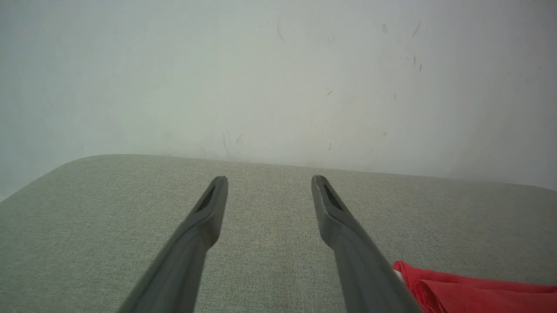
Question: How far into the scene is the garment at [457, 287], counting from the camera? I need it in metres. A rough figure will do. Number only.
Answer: 0.17

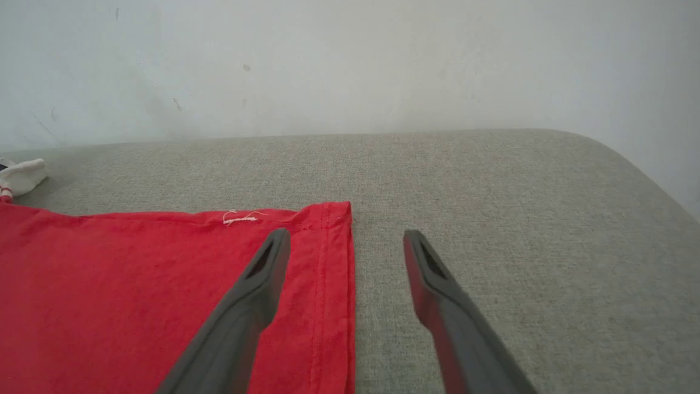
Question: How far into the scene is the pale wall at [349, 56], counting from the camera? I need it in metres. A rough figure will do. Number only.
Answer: 0.40

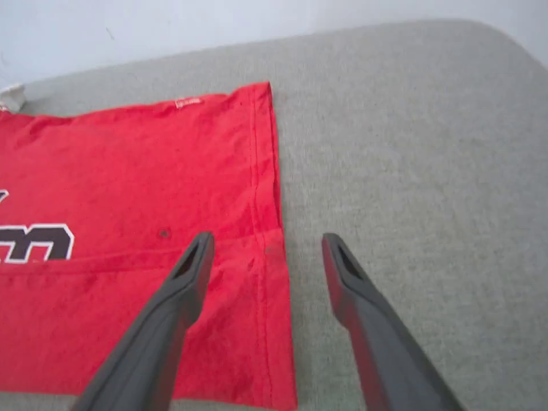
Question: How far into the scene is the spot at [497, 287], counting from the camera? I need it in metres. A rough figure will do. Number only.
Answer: 0.16

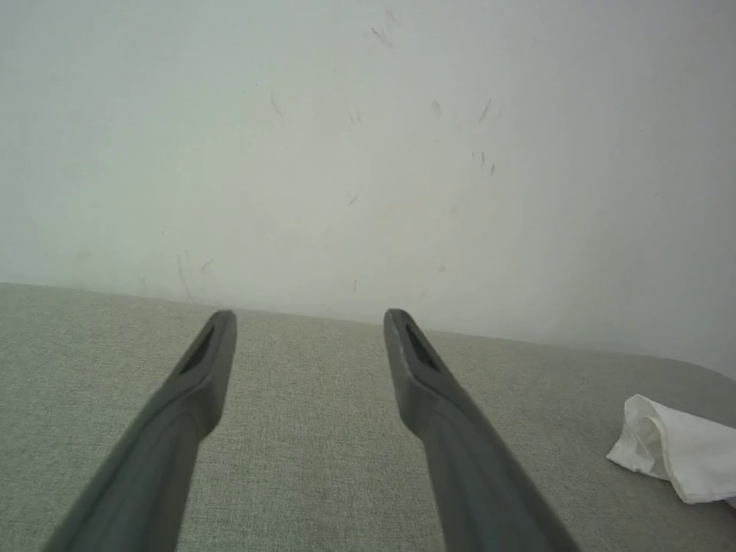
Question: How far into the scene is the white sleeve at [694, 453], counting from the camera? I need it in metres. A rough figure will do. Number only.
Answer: 0.30

